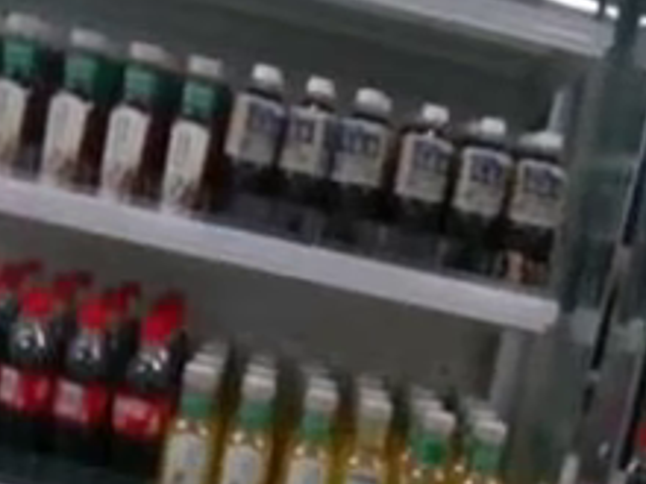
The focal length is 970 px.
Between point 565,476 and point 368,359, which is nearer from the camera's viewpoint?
point 565,476

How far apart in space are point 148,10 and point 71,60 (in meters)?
0.317

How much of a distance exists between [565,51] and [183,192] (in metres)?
0.495

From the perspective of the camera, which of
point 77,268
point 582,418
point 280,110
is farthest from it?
point 77,268

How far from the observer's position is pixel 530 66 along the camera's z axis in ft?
4.302

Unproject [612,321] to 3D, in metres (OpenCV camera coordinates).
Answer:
(0.316, 0.088, 1.051)

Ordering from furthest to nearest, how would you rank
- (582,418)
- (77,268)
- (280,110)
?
1. (77,268)
2. (280,110)
3. (582,418)

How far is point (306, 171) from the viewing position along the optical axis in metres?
1.193

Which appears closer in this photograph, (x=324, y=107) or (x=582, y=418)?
(x=582, y=418)

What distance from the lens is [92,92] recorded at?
3.895ft

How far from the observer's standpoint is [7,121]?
1.171m

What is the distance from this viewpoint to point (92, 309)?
1.160 metres

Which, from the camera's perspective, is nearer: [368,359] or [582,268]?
[582,268]

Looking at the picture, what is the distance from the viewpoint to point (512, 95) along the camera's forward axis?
56.20 inches

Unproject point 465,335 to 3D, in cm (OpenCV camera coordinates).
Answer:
(22.0, 14.8, 149.1)

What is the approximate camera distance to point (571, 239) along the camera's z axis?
3.832 feet

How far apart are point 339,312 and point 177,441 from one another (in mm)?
406

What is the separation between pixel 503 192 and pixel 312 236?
0.797ft

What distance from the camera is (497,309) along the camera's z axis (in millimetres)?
1151

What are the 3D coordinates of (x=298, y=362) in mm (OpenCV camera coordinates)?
(-34, 166, 1312)

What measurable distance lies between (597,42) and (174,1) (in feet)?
2.030

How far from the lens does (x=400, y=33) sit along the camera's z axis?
133.9 centimetres

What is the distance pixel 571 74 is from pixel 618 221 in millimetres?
278
